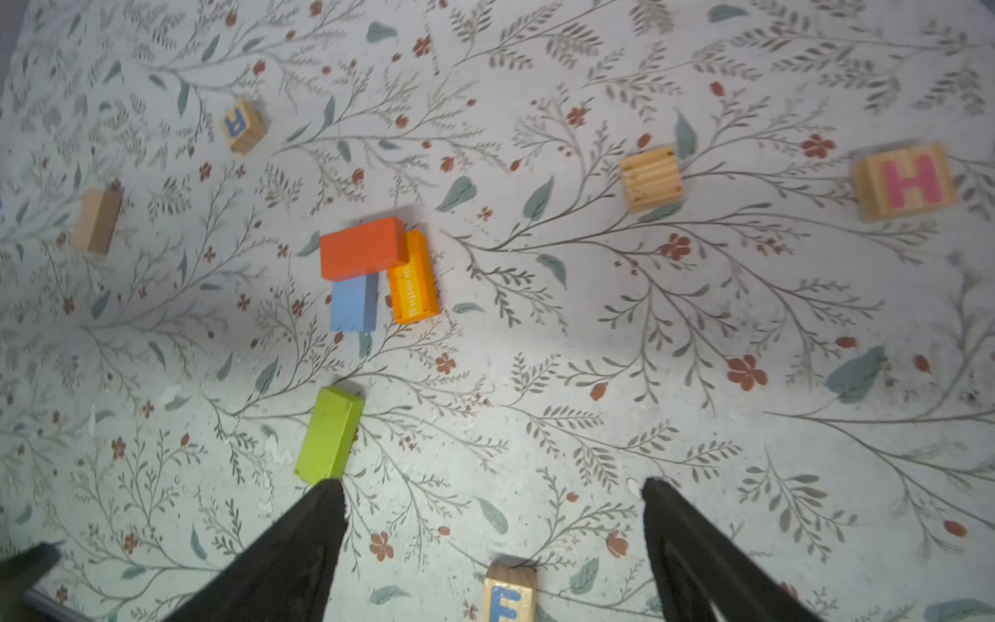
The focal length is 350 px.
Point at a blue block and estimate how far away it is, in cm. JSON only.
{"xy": [354, 294], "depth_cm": 25.1}
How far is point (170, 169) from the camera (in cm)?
34.5
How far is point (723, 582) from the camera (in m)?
0.062
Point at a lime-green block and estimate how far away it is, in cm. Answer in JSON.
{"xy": [323, 456], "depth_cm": 24.1}
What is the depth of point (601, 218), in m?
0.225
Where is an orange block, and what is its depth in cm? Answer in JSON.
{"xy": [368, 249], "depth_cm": 23.4}
